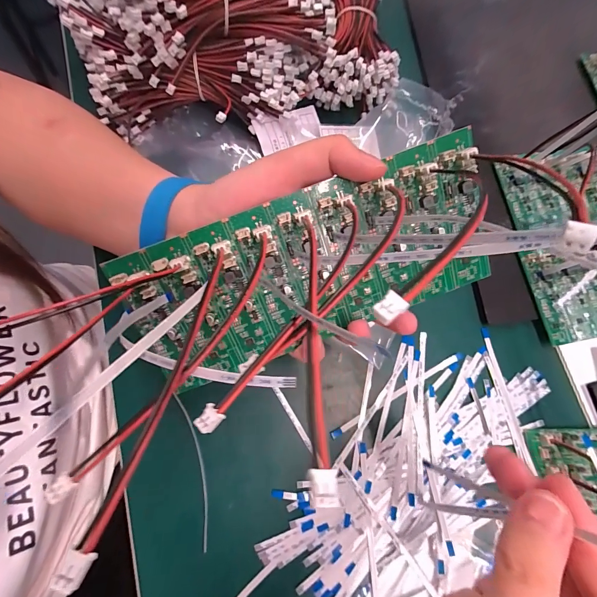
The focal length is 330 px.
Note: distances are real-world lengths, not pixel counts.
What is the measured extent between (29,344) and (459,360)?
0.984ft

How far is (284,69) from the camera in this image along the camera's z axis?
0.268 m

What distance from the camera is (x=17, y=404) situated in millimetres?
190

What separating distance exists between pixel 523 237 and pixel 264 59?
24.7 centimetres

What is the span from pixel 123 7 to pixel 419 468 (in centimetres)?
37.7

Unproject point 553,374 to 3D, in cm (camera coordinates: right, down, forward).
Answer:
(20.4, 6.1, 26.4)

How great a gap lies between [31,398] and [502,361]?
32.9 cm

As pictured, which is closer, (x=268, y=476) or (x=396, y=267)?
(x=396, y=267)

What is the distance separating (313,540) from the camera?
22.8 centimetres

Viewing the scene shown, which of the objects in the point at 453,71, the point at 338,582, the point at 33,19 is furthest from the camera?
the point at 33,19

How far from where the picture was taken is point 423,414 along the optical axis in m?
0.252

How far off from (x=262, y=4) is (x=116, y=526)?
524 millimetres

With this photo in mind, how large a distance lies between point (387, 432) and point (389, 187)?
180 mm

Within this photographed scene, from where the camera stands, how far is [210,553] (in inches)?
8.87

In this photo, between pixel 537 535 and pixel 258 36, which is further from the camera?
pixel 258 36

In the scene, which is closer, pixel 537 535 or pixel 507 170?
pixel 537 535

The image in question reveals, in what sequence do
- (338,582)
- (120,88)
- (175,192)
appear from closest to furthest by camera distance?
1. (175,192)
2. (338,582)
3. (120,88)

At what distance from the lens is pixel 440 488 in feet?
0.763

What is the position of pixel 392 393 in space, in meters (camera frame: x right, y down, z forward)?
(0.073, 0.074, 0.256)

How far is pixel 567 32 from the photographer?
0.354m

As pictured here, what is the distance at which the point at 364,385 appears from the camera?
10.19 inches

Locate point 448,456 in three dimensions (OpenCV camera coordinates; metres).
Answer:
(0.109, 0.115, 0.241)

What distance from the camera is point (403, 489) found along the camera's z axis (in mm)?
234
